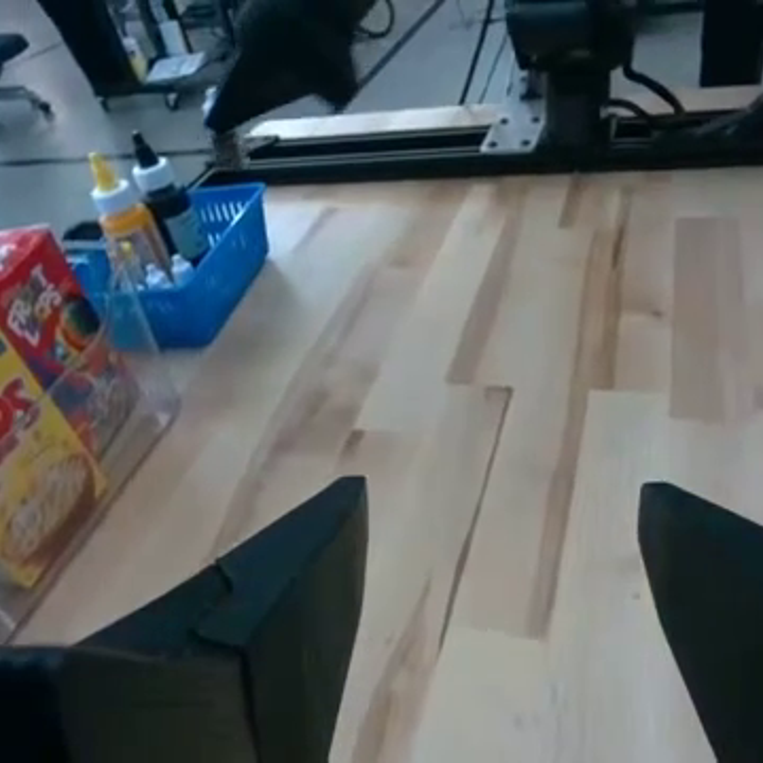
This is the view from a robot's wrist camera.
**Question:** Check whether the red box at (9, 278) sits less than 28 inches away from the jaw tips.
**Answer:** yes

